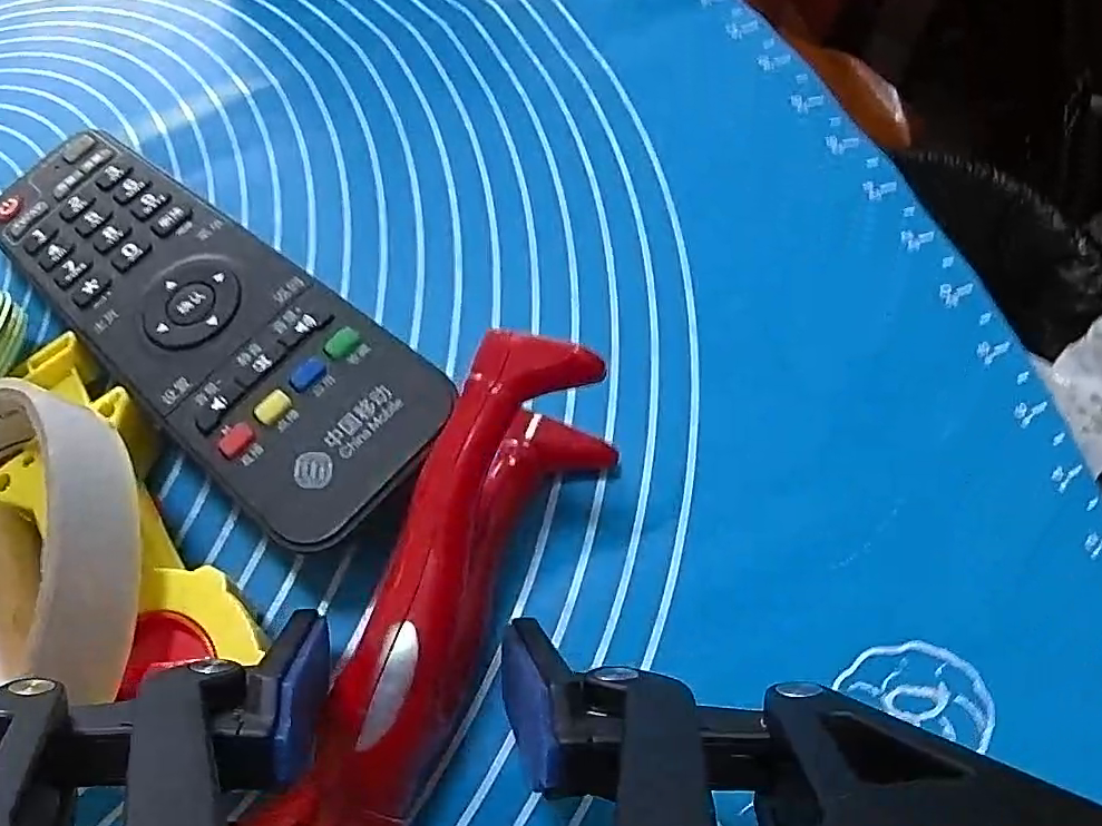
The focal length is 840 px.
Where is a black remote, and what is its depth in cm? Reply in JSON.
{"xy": [286, 392], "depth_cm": 17.5}
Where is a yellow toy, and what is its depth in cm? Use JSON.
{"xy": [194, 618], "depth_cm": 15.3}
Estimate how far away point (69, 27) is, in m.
0.284
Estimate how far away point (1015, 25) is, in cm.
50.7
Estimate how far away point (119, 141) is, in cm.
22.6
